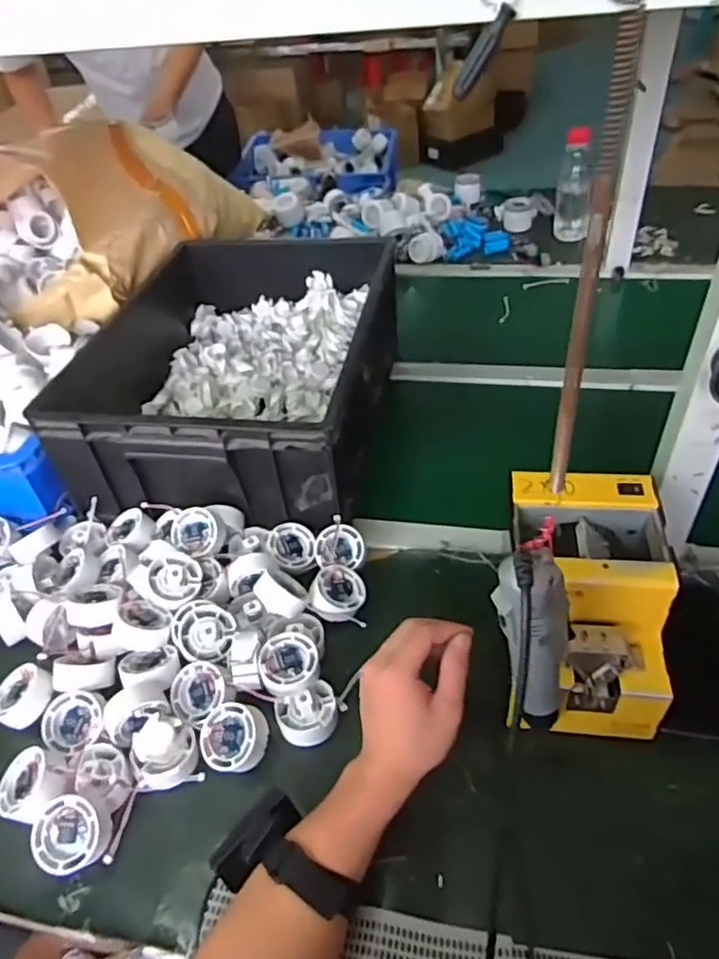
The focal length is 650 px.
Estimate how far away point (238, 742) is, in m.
0.555
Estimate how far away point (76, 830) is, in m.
0.505
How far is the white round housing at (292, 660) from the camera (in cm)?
59.8
